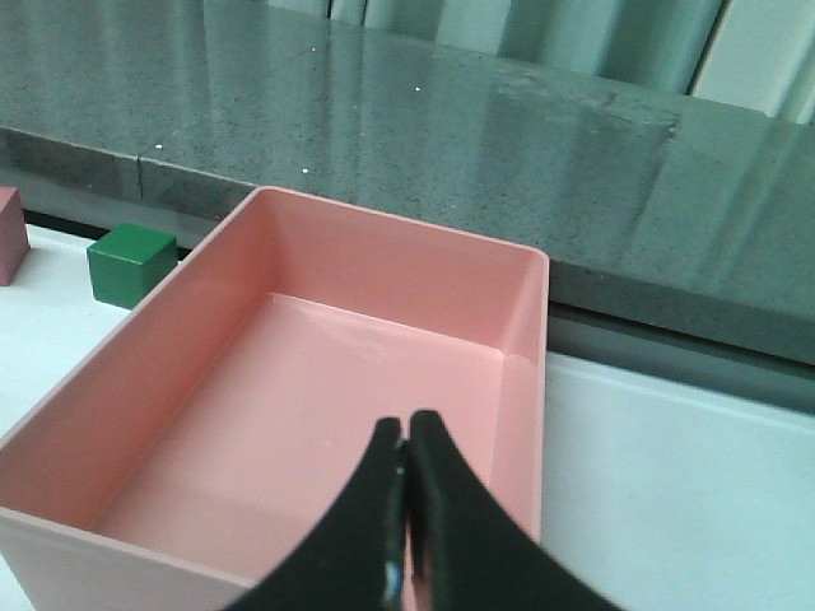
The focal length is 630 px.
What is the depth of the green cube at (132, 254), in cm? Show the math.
Real span: about 7.4 cm
Edges: (92, 295), (157, 230)
Span in pixels = sqrt((157 - 92)^2 + (295 - 230)^2) = 92 px
Depth = focal length * real span / span in pixels = 630 * 7.4 / 92 = 50.7 cm
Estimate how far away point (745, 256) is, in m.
0.570
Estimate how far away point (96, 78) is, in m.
0.654
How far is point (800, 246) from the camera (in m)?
0.609
